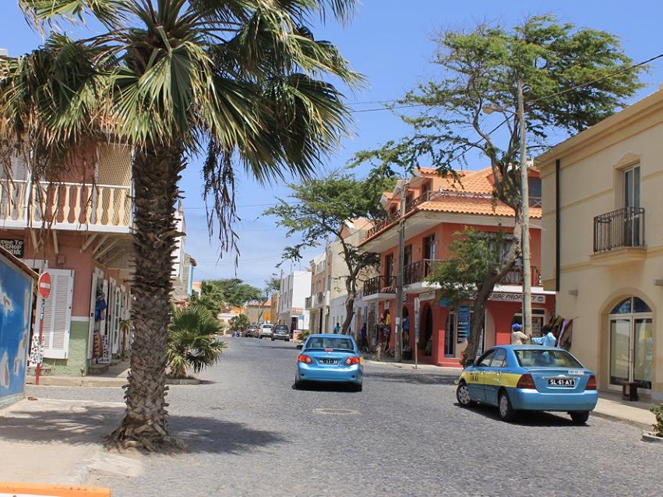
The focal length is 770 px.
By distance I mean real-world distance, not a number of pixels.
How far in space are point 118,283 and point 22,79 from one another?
64.2 ft

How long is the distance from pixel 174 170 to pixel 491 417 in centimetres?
844

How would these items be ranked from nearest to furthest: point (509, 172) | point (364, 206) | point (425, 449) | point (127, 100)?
point (127, 100), point (425, 449), point (509, 172), point (364, 206)

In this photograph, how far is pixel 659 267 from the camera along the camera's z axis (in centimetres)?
1871

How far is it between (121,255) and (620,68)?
1685 cm

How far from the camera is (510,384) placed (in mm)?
14209

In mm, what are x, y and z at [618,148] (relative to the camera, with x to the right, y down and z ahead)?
(7759, -2709, 20761)

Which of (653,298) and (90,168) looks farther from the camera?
(653,298)

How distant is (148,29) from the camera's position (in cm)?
963

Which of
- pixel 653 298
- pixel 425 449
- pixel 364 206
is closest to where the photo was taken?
pixel 425 449

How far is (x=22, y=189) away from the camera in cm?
1921

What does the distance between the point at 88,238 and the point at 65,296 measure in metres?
1.64

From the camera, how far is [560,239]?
24.0 m

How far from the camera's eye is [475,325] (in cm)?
2564

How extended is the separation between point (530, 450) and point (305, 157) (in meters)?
5.25

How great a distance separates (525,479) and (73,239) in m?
14.8

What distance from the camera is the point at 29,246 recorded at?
2005 centimetres

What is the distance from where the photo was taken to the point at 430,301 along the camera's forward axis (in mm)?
38435

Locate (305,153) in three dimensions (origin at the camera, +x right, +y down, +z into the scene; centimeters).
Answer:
(-35, -130, 1044)

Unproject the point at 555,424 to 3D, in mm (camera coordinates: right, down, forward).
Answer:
(4204, 3306, 14373)

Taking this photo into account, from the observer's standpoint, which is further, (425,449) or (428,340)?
(428,340)

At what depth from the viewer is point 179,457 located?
30.5 feet

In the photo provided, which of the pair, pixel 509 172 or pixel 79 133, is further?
pixel 509 172
